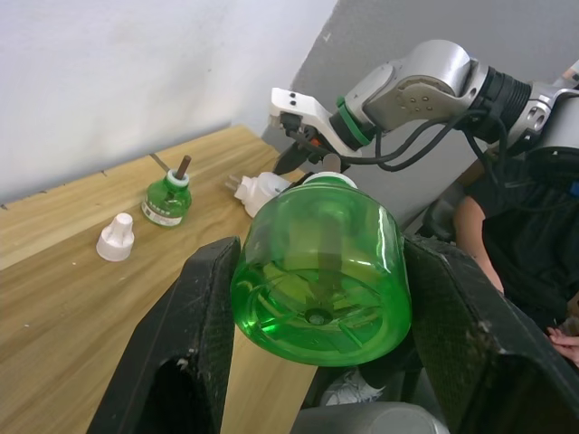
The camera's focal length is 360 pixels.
<question>Is the new green bottle located at (321, 271) nearer the camera than point (95, 114) is?
1. No
2. Yes</question>
<answer>2</answer>
<question>Is point (349, 361) nearer than 20 cm to the camera or not?
1. No
2. Yes</question>
<answer>2</answer>
<question>camera to point (459, 70) distance pls
1. 29.1 cm
2. 16.5 cm</question>
<answer>1</answer>
<question>Is distance camera to point (536, 165) smaller than 60 cm?
1. Yes
2. No</question>
<answer>1</answer>
<question>How far is point (142, 272) from me, looking through this camera?
1. 245.7 cm
2. 31.0 cm
3. 61.8 cm
4. 123.3 cm</question>
<answer>2</answer>
<question>I'm trying to tell which is farther from the camera, point (505, 115) or point (184, 240).
1. point (184, 240)
2. point (505, 115)</question>
<answer>1</answer>
<question>what is distance between the new green bottle located at (321, 271) and point (95, 114)
1. 14.8 cm
2. 67.1 cm
3. 31.5 cm</question>
<answer>3</answer>
